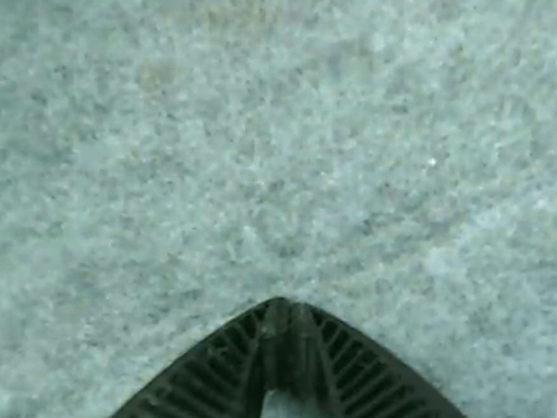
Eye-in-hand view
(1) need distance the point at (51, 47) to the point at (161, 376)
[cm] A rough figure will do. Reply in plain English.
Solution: Straight-line distance, the point at (51, 47) to the point at (161, 376): 8 cm.
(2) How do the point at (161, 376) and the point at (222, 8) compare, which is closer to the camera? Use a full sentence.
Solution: Between the point at (161, 376) and the point at (222, 8), the one closer to the camera is the point at (161, 376).
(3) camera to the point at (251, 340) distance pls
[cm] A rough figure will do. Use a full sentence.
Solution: From the viewpoint of this photo, the point at (251, 340) is 11 cm away.
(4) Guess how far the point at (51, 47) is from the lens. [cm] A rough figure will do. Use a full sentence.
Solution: The point at (51, 47) sits 13 cm from the camera.
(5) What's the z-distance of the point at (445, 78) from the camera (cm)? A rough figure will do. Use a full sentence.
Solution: The range from the camera to the point at (445, 78) is 11 cm.
